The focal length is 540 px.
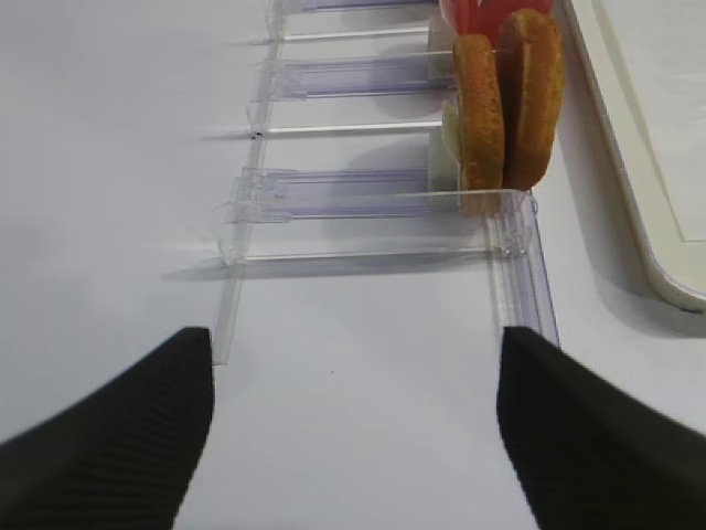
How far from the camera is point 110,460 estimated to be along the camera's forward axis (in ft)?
0.244

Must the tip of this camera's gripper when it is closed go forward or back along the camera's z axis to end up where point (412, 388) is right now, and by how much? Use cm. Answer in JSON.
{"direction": "forward", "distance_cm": 15.7}

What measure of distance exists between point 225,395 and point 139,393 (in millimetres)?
209

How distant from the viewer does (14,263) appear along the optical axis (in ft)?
1.138

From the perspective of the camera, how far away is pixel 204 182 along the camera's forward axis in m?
0.371

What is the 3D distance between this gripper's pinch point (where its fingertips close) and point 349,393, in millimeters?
167

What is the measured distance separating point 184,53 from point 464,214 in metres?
0.283

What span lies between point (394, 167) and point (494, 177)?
0.339 feet

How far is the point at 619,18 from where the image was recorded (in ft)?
1.394

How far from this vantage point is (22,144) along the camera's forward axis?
1.341ft

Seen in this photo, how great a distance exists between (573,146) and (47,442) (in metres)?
0.355

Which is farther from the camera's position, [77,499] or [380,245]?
[380,245]

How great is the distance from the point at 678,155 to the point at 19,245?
427 mm

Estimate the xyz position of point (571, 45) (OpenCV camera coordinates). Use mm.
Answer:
(166, -148, 416)

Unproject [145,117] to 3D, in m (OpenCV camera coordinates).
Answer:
(-0.159, -0.093, 0.413)

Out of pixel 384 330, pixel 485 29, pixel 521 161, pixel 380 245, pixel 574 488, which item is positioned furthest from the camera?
pixel 485 29

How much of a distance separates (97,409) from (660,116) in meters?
0.388

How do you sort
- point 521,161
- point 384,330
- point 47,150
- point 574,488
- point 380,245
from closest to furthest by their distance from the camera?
point 574,488 → point 521,161 → point 384,330 → point 380,245 → point 47,150

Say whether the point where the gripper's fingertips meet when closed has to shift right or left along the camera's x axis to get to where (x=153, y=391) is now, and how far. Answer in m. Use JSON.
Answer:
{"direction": "left", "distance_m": 0.034}

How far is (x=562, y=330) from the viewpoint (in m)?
0.289

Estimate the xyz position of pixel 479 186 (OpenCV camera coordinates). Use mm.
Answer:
(64, -28, 278)

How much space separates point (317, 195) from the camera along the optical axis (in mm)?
356

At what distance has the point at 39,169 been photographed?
1.286 feet

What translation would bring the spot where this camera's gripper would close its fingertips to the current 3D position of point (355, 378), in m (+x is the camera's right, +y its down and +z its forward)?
(0.000, 0.045, 0.163)

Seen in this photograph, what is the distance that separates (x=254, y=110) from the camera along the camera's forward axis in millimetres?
407

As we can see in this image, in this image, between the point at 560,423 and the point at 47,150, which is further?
the point at 47,150
